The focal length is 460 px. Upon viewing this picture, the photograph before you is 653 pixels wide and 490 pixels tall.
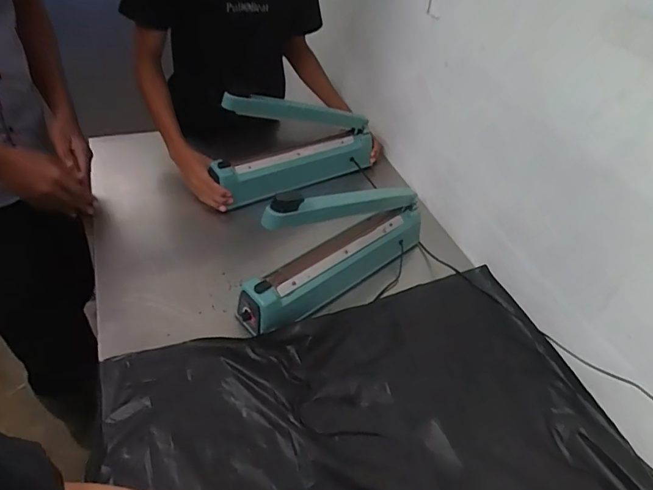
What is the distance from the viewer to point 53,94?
98.8cm

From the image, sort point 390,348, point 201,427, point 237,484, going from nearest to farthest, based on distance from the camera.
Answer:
point 237,484
point 201,427
point 390,348

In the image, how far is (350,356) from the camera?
73.7 centimetres

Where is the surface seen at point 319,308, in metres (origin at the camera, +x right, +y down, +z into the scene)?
(-0.012, 0.110, 0.796)

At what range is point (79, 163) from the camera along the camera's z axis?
0.882 m

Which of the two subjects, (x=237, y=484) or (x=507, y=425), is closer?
(x=237, y=484)

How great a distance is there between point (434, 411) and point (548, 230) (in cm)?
36.5

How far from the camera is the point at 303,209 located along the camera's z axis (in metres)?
0.642

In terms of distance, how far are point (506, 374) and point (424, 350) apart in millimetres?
130

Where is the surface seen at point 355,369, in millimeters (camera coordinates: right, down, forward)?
(45, 194, 719)

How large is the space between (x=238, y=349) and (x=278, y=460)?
0.179m

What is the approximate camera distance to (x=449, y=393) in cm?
70.1

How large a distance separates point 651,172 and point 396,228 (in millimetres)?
410

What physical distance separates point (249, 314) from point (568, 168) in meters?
0.561

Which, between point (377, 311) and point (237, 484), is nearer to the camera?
point (237, 484)

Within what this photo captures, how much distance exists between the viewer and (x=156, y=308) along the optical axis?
2.540 feet

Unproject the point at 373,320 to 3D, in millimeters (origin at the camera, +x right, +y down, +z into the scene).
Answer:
(82, 131, 803)

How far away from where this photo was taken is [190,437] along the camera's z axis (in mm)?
639

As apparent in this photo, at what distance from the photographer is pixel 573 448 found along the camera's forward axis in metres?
0.662

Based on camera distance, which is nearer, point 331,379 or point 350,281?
point 331,379

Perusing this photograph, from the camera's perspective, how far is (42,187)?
2.527 feet

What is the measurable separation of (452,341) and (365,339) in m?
0.149

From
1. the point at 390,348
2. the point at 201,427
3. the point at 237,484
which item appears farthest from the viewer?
the point at 390,348
